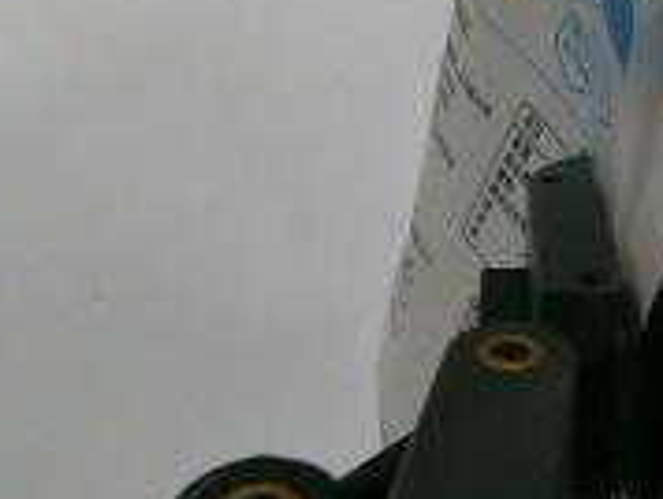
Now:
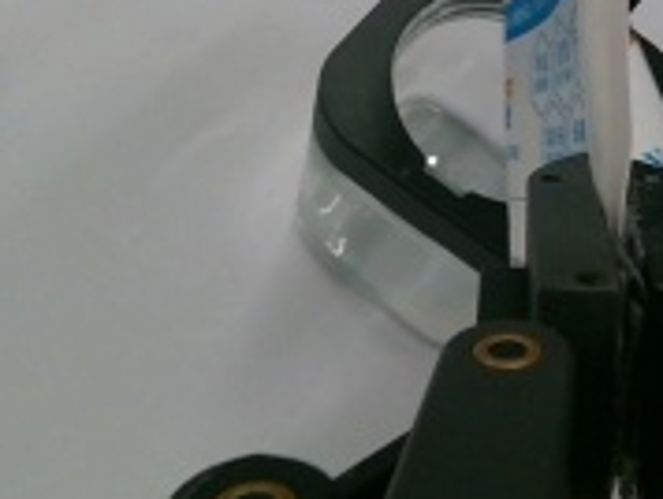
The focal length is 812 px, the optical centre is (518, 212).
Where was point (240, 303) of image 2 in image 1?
hidden
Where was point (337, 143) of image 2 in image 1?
out of view
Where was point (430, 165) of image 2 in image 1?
out of view
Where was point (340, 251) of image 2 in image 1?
out of view
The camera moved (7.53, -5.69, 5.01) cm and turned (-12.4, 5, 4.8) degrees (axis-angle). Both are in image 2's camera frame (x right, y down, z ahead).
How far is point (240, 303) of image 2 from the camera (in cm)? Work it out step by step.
Match in image 1: hidden, so can't triangulate
Depth: about 22.9 cm
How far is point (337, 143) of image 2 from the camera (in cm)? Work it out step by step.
Match in image 1: out of view, so can't triangulate
Depth: about 17.1 cm
